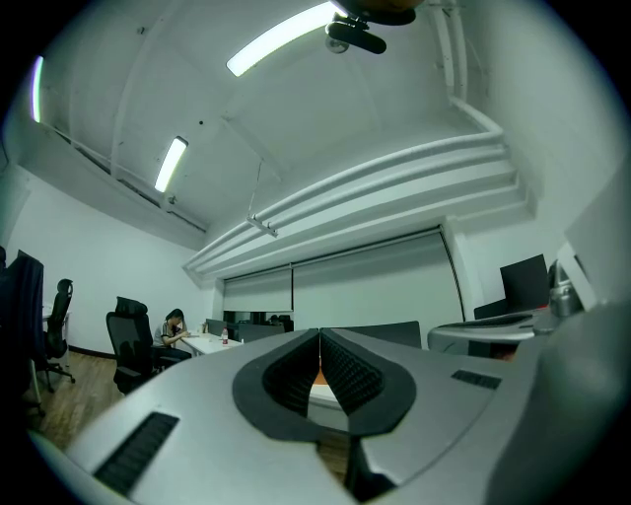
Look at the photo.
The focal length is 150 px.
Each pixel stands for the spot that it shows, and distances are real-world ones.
- how far pixel (257, 332) from pixel (203, 318)
Tell me briefly.
- Approximately 1.99 meters.
- Give me the depth of pixel (340, 319). Tell me briefly.
- I'd estimate 1.47 meters.
- Let me know the depth of pixel (203, 318). Tell me briefly.
- Pixel (203, 318) sits about 2.57 meters away.
- Give the depth of pixel (377, 146) relative to the camera. Tell me briefly.
- Its depth is about 1.55 meters.
- What distance separates pixel (249, 219) from the camera? Tell me briefly.
- Looks like 1.39 meters.
- Is pixel (257, 332) less than 1 meter away from where the picture was taken? Return a boolean.
- false
- How far is pixel (343, 127) from me, looking through this camera? Tell me briefly.
- Somewhere near 1.63 meters.
- Estimate how far pixel (249, 219) lies from pixel (359, 261) in the physical scene. Tell me briefly.
- It comes to 1.22 meters.
